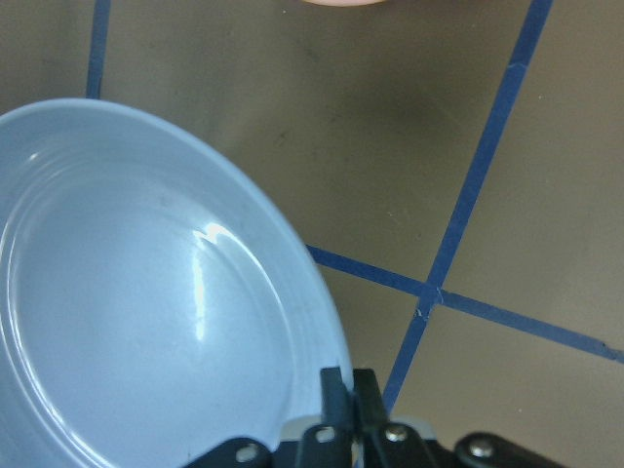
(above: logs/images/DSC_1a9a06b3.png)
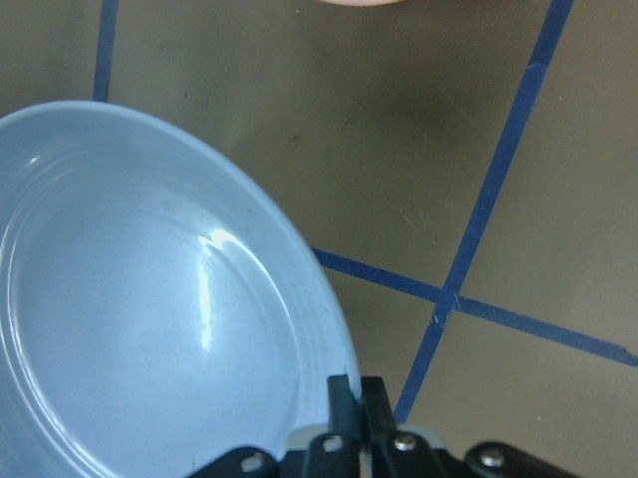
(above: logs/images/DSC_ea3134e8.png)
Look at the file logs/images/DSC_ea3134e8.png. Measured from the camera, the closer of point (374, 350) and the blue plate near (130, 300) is the blue plate near (130, 300).
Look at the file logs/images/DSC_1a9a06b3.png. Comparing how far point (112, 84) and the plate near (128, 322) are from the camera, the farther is point (112, 84).
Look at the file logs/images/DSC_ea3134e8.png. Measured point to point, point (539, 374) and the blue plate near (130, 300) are 9.2 inches apart.
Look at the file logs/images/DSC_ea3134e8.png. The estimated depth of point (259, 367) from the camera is 7.0 inches.
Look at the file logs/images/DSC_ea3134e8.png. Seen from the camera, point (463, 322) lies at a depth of 10.9 inches.
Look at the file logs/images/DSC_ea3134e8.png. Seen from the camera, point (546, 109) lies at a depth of 9.4 inches.
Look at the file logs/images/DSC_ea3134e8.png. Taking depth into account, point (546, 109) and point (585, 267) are 3.5 inches apart.
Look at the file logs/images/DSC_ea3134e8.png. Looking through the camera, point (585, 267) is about 10.1 inches away.
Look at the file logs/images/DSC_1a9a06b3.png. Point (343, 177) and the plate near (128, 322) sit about 5.7 inches from each other.
